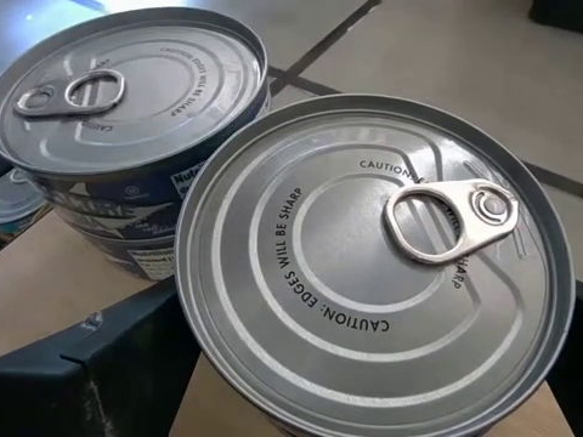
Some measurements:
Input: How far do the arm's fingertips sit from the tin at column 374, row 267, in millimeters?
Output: 26
